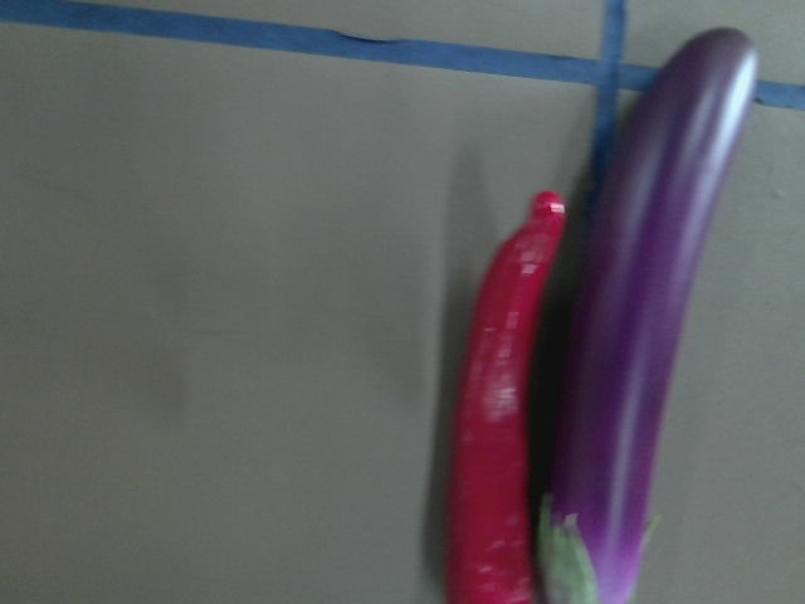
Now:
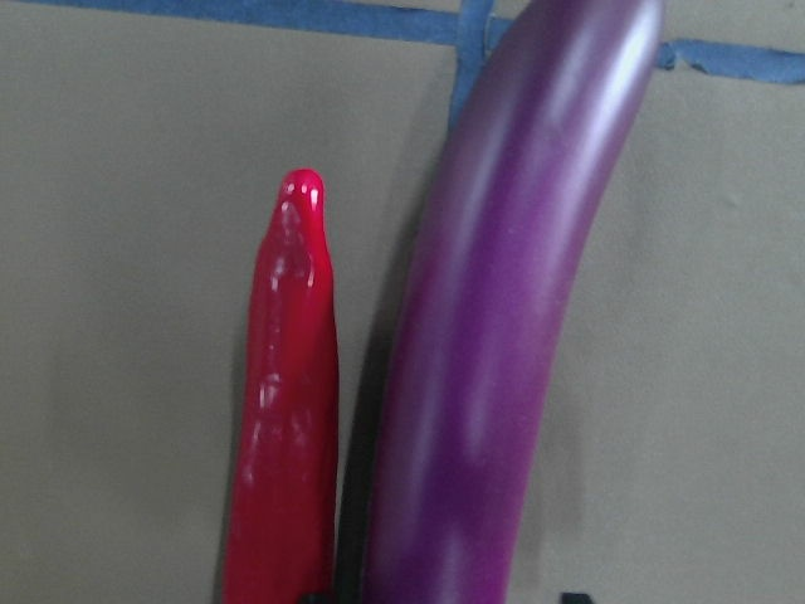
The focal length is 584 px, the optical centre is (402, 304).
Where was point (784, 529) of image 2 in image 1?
out of view
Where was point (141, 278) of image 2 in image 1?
[370, 263]
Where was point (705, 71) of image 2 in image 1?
[761, 102]
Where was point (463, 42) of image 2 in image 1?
[601, 81]
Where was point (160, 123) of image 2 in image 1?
[379, 145]
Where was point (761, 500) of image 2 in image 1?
[792, 392]
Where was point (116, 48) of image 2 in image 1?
[341, 85]
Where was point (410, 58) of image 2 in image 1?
[563, 94]
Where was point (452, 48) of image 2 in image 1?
[594, 86]
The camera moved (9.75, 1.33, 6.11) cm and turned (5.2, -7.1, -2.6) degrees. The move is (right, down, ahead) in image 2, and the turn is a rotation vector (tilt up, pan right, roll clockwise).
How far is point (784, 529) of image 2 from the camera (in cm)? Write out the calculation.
In image 1: out of view, so can't triangulate
Depth by eye ≈ 17.2 cm
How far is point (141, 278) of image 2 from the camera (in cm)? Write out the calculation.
In image 1: (370, 263)
Lens distortion: small
Without the rotation = (370, 263) rotated by (-5.2, 7.1, 2.6) degrees = (443, 316)
Shift in x = 443 - 141 = 302 px
Pixels from centre = 443 - 402 = 41 px
Depth = (focal length × move right - pixels from centre × move ahead) / shift = (584 × 9.75 - 41 × 6.11) / 302 = (5694 - 250.51) / 302 = 5443.49 / 302 = 18.0 cm
